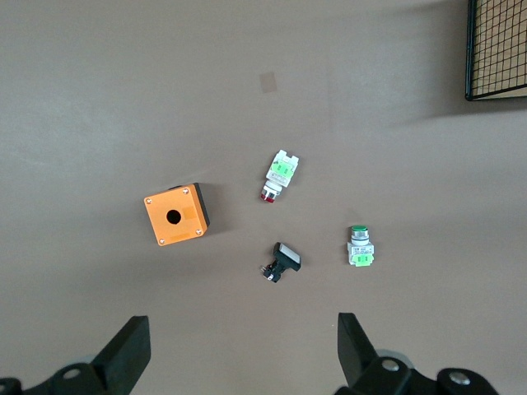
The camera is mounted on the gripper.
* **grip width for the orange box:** 3.3 inches.
